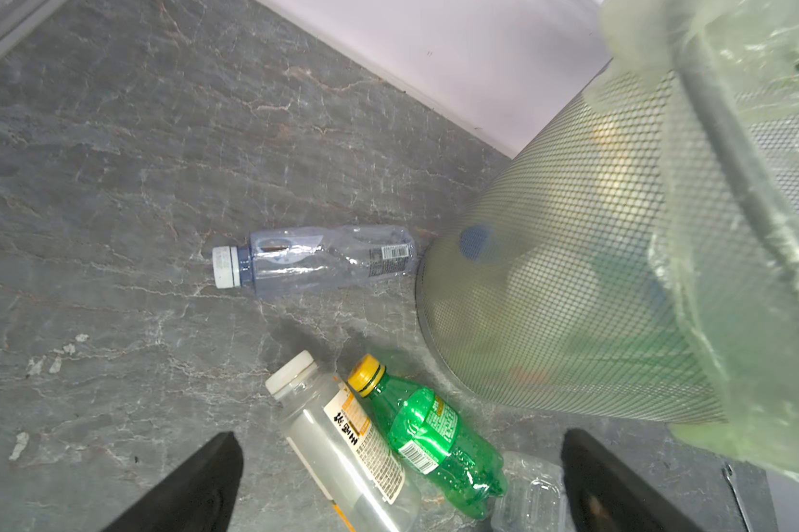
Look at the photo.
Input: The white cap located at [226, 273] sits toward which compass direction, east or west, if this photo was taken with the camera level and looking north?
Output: West.
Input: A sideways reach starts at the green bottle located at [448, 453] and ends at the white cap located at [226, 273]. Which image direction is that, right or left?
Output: Left.
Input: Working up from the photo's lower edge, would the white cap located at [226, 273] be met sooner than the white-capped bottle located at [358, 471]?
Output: No.
